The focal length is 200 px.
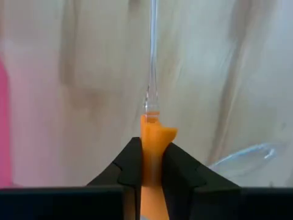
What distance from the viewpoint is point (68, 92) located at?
14.2cm

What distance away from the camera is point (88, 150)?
0.151 meters

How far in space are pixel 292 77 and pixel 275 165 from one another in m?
0.061

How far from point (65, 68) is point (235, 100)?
12.0 cm

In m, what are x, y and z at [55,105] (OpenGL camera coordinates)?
(-0.069, 0.003, -0.145)

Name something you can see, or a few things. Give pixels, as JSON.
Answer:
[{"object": "orange-handled clear utensil", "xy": [150, 132]}]

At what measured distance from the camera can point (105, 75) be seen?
137 millimetres

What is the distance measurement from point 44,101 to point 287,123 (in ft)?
0.561

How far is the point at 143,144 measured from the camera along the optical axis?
3.77 inches

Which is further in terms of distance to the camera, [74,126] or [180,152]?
[74,126]

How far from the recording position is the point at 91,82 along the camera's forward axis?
139 millimetres

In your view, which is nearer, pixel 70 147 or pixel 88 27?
pixel 88 27

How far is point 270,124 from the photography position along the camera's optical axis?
0.451 ft

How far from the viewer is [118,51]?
5.25 inches

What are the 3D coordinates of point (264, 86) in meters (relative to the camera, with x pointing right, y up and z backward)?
(0.076, 0.015, -0.132)

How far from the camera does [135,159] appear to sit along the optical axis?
0.078 m

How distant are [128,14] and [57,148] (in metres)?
0.112
